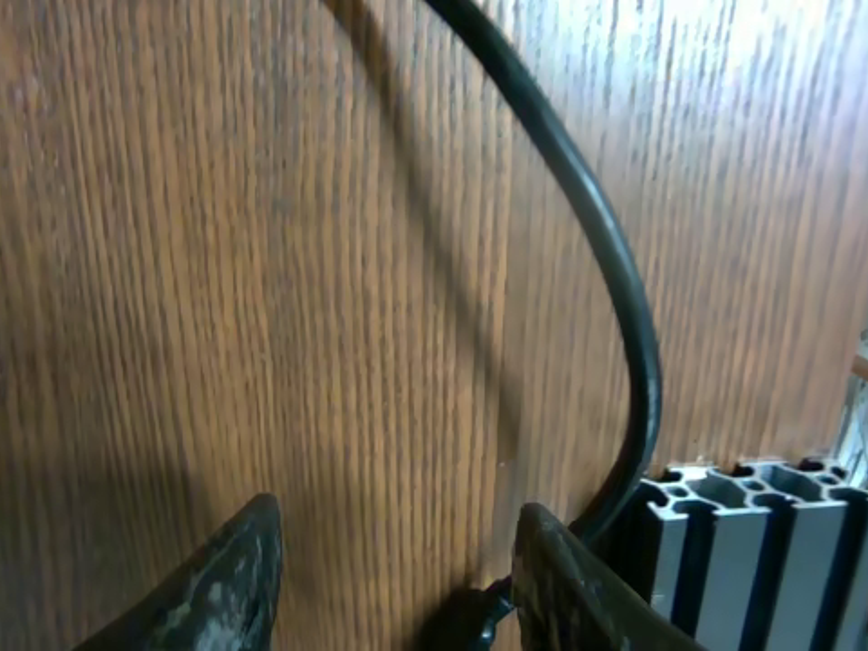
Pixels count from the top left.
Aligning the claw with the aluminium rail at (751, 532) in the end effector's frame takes 3.1 in to the right and 1.1 in down.
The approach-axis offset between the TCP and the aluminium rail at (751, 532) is 1.1 in.
